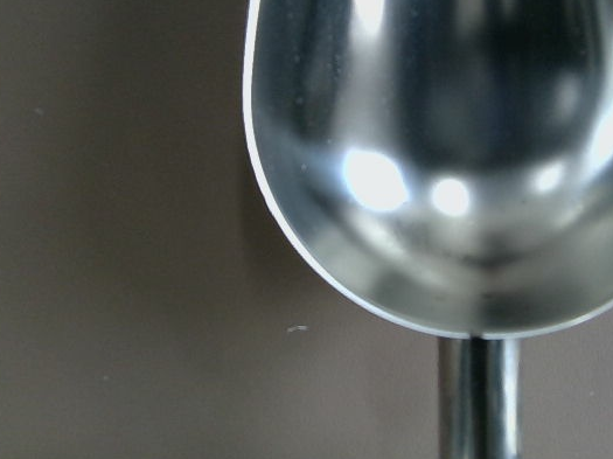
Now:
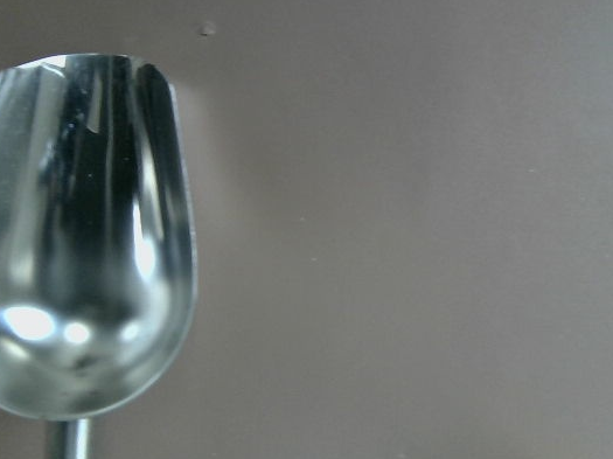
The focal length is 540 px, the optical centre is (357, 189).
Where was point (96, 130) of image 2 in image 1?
out of view
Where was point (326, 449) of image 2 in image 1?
out of view
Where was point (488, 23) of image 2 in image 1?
out of view
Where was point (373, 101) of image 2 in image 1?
out of view
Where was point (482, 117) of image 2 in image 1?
out of view
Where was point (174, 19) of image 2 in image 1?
out of view
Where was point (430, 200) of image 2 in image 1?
out of view
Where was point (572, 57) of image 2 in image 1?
out of view
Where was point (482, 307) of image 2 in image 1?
out of view
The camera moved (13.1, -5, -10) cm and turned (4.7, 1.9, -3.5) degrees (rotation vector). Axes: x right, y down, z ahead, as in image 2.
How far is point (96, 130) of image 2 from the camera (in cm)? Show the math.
In image 1: out of view, so can't triangulate
Depth by eye ≈ 23.0 cm
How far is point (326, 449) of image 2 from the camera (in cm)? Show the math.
In image 1: out of view, so can't triangulate
Depth by eye ≈ 27.2 cm
